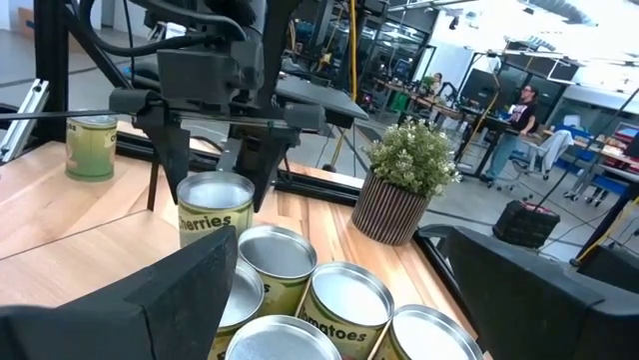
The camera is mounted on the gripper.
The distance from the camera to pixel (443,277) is 55.8 centimeters.
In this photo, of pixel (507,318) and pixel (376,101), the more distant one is pixel (376,101).
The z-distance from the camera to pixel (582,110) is 419.3 centimeters.
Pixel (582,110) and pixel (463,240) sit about 543.7 centimeters from each other.
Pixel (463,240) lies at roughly 10.0 centimeters from the camera.
